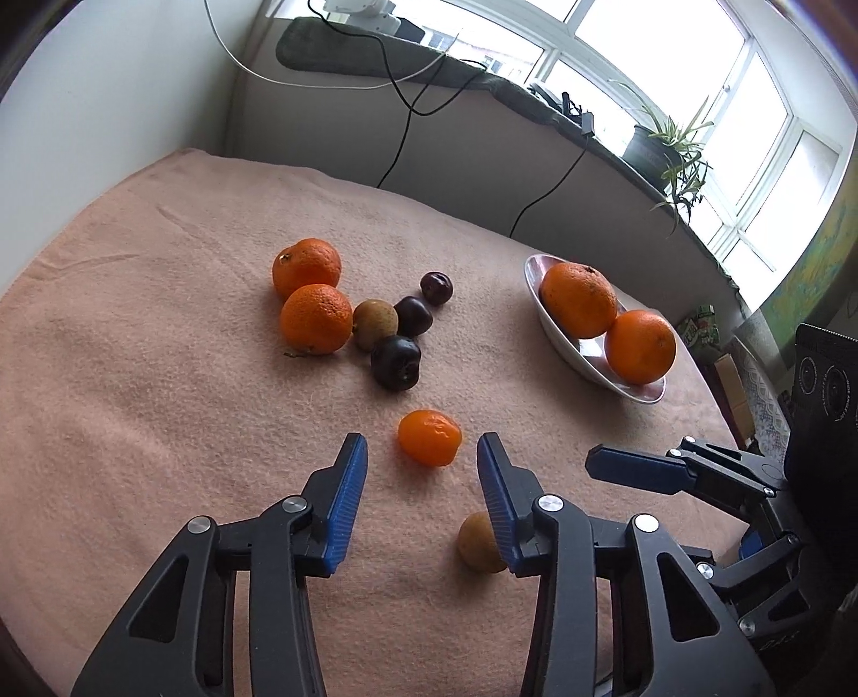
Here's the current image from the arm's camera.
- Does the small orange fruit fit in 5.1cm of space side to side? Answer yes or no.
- Yes
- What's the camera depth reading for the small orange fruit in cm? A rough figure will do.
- 14cm
